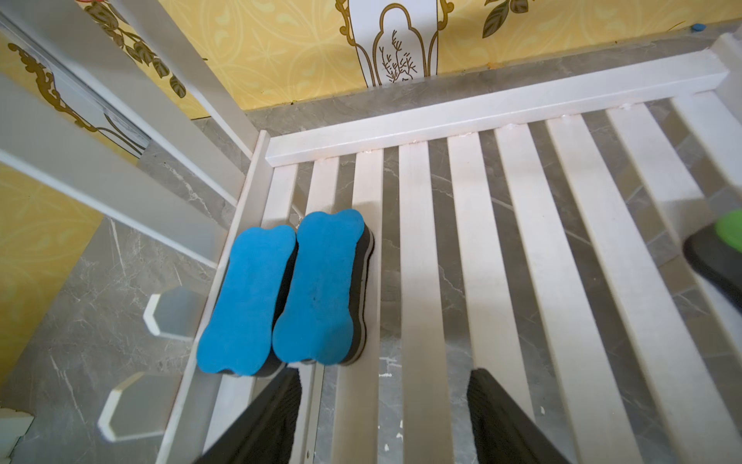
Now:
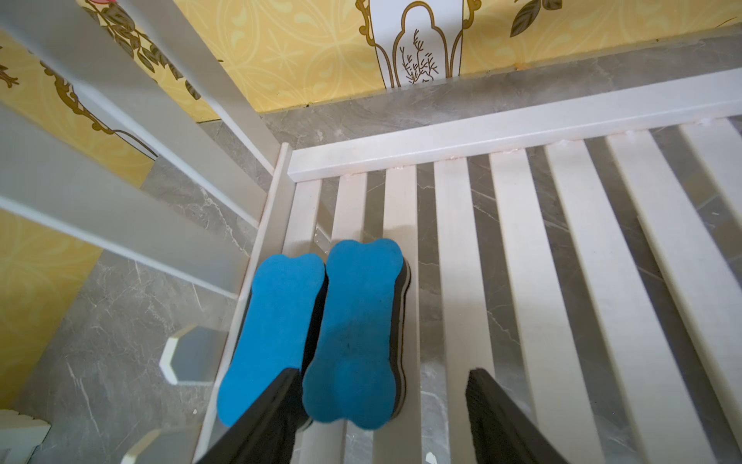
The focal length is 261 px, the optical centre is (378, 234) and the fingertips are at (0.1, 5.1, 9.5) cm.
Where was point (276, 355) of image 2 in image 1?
[250, 310]
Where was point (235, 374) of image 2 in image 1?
[213, 327]
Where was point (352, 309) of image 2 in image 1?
[318, 268]
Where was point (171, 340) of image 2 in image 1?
[154, 296]
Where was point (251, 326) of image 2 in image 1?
[229, 287]
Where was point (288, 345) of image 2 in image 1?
[261, 302]
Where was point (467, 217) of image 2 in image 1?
[425, 192]
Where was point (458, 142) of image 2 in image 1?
[420, 126]
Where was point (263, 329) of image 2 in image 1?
[239, 290]
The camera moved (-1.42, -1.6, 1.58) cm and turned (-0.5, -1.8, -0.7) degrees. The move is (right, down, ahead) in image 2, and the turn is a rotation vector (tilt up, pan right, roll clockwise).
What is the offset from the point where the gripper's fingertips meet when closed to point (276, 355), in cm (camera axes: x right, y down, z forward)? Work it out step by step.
Match in image 1: (250, 310)
Lens distortion: small
Corrected for the turn = (250, 310) rotated by (0.5, 1.8, 0.7) degrees = (259, 305)
Shift in y = 305 - 355 = -50 px
Pixels from centre = 305 - 234 = 71 px
Depth = (focal length · move down - pixels from centre · move ahead) / shift = (261 · (-1.6) - 71 · 1.58) / (-50) = (-417.6 - 112.18) / (-50) = -529.78 / (-50) = 10.6 cm
Right of the camera ≈ -4.1 cm
Down from the camera ≈ 4.6 cm
From the fingertips = (right, down, depth) - fingertips = (-4.1, 4.6, 10.6) - (0.1, 5.1, 9.5) = (-4.2, -0.5, 1.1) cm
Between the fingers? maybe
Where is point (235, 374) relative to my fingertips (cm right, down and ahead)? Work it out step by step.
Match in image 1: (213, 327)
Lens distortion: small
Corrected for the turn = (213, 327) rotated by (0.5, 1.8, 0.7) degrees = (224, 321)
Shift in y = 321 - 374 = -53 px
Pixels from centre = 321 - 234 = 87 px
Depth = (focal length · move down - pixels from centre · move ahead) / shift = (261 · (-1.6) - 87 · 1.58) / (-53) = (-417.6 - 137.46) / (-53) = -555.06 / (-53) = 10.5 cm
Right of the camera ≈ -5.8 cm
Down from the camera ≈ 5.3 cm
From the fingertips = (right, down, depth) - fingertips = (-5.8, 5.3, 10.5) - (0.1, 5.1, 9.5) = (-5.9, 0.2, 1.0) cm
Between the fingers? no
